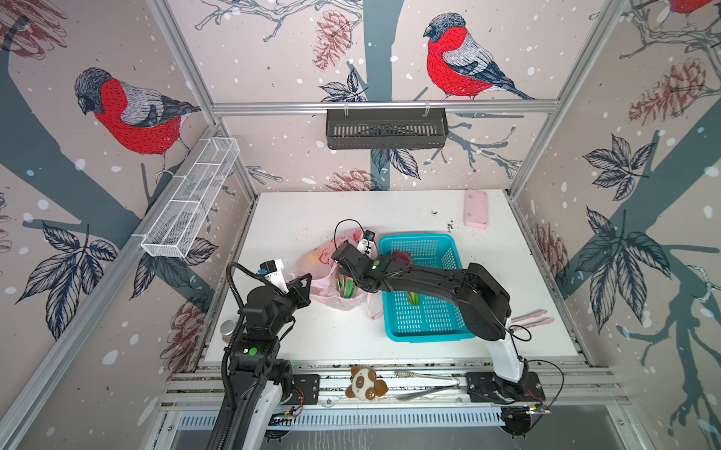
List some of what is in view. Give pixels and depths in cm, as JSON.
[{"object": "black hanging wire basket", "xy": [368, 128], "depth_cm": 110.0}, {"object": "horizontal aluminium frame bar", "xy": [217, 107], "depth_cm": 96.3}, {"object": "white wire mesh shelf", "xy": [178, 221], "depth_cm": 73.9}]
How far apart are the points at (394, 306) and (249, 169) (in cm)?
84.3
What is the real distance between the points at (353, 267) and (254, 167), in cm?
76.9
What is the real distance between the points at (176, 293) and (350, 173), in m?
0.769
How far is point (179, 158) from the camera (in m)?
0.854
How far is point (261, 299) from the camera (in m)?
0.575
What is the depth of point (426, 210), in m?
1.190
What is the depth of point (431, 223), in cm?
114.3
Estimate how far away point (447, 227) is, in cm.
112.8
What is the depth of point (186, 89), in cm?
87.7
